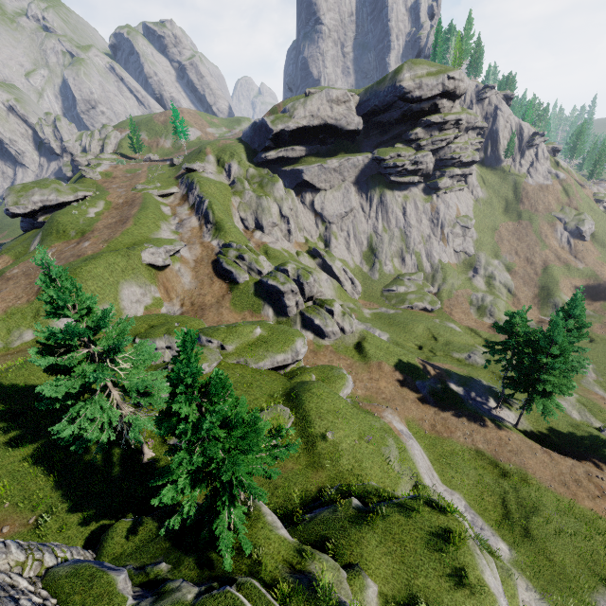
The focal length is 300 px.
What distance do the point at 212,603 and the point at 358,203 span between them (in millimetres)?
70106

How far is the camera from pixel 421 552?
37.7 ft

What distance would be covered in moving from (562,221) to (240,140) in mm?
79907

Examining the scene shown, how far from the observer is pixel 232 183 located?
6225 cm

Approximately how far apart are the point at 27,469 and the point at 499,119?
346ft

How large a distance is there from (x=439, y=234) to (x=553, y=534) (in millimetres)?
59478

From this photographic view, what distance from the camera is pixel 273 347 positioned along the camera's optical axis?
26.0m

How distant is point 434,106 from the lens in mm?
62250

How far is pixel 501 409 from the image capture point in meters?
33.9

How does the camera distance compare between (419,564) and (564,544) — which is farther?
(564,544)

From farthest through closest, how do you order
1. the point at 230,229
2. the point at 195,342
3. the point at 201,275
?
the point at 230,229 → the point at 201,275 → the point at 195,342

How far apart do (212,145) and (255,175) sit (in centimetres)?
1351

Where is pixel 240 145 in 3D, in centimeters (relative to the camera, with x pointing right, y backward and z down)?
(-1424, -6850, -3564)

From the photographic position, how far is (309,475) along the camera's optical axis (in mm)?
17047

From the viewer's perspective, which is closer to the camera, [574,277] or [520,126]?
[574,277]

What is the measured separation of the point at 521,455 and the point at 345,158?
59828 mm

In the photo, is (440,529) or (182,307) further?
(182,307)

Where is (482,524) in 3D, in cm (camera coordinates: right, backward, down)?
(1281, -2162, 1578)

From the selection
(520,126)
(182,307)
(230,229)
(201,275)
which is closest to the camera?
(182,307)

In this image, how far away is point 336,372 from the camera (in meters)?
25.6

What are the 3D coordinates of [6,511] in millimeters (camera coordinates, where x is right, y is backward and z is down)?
(-14925, -15234, 10497)

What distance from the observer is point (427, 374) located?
1394 inches

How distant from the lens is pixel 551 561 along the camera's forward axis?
19.2 meters
